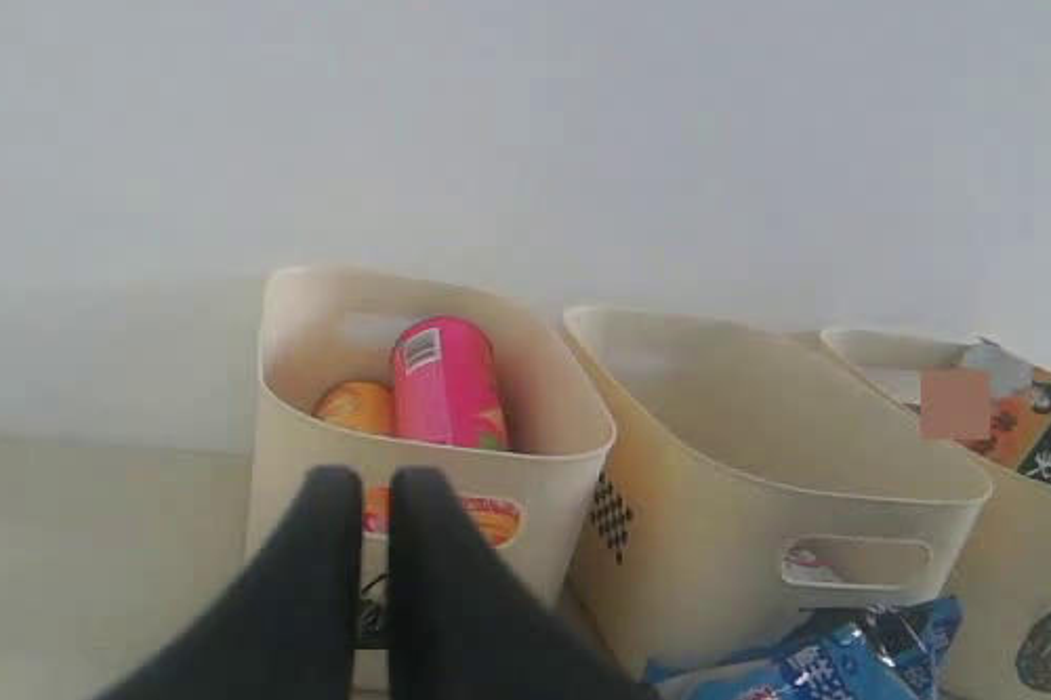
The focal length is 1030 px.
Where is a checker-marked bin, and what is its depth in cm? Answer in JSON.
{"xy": [333, 324], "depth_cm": 68.6}
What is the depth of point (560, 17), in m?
0.62
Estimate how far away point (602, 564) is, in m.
0.58
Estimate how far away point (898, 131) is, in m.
0.69
